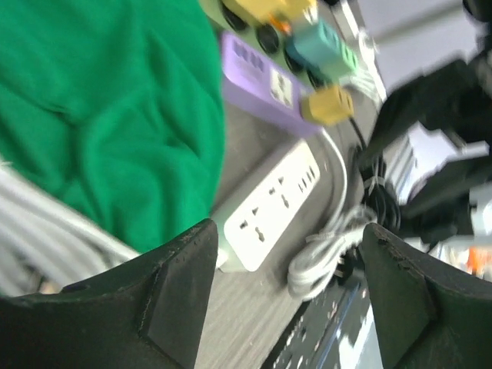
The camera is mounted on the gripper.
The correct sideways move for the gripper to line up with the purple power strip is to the left.
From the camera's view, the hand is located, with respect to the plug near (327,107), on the left.
